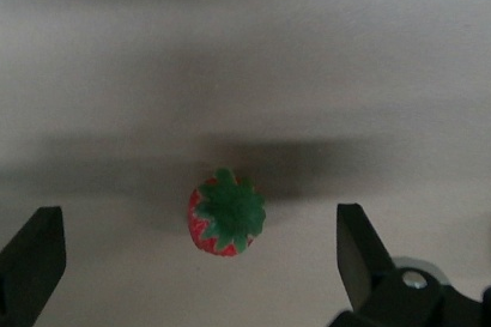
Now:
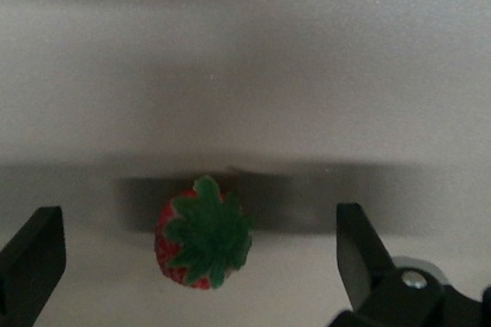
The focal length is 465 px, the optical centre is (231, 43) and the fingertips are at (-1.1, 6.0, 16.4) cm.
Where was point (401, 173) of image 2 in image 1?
[379, 144]
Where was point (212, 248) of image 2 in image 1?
[233, 220]
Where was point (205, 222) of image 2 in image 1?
[225, 201]
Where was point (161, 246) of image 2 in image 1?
[192, 224]
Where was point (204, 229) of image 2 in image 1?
[225, 206]
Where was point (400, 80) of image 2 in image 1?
[367, 70]
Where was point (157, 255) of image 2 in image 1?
[190, 230]
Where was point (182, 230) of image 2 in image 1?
[208, 209]
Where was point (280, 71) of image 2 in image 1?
[271, 65]
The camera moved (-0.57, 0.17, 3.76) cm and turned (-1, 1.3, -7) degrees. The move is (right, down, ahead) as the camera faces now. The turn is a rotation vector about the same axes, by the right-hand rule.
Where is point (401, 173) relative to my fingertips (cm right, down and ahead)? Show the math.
Match in image 1: (379, 144)
Lens distortion: small
With the camera's turn undone = (379, 144) rotated by (1, -1.3, 7) degrees = (354, 151)
Disparity in x = 354 - 401 = -47 px
Pixels from centre = 354 - 231 = 123 px
Depth = (focal length × move right - pixels from centre × move ahead) / disparity = (465 × (-0.57) - 123 × 3.76) / (-47) = (-265.05 - 462.48) / (-47) = -727.53 / (-47) = 15.5 cm
Right of the camera = (x - centre x) × depth / focal length = (401 - 231) × 15.5 / 465 = 5.7 cm
Down from the camera = (y - centre y) × depth / focal length = (173 - 43) × 15.5 / 465 = 4.3 cm
From the fingertips = (right, down, depth) - fingertips = (5.7, 4.3, 15.5) - (-1.1, 6.0, 16.4) = (6.8, -1.7, -0.9) cm
Between the fingers? no
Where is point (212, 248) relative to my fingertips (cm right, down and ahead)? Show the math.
Match in image 1: (233, 220)
Lens distortion: small
With the camera's turn undone = (233, 220) rotated by (1, -1.3, 7) degrees = (202, 209)
Disparity in y = 209 - 248 = -39 px
Pixels from centre = 209 - 43 = 166 px
Depth = (focal length × move down - pixels from centre × move ahead) / disparity = (465 × 0.17 - 166 × 3.76) / (-39) = (79.05 - 624.16) / (-39) = -545.11 / (-39) = 14.0 cm
Right of the camera = (x - centre x) × depth / focal length = (212 - 231) × 14.0 / 465 = -0.6 cm
Down from the camera = (y - centre y) × depth / focal length = (248 - 43) × 14.0 / 465 = 6.2 cm
From the fingertips = (right, down, depth) - fingertips = (-0.6, 6.2, 14.0) - (-1.1, 6.0, 16.4) = (0.5, 0.2, -2.4) cm
Between the fingers? yes
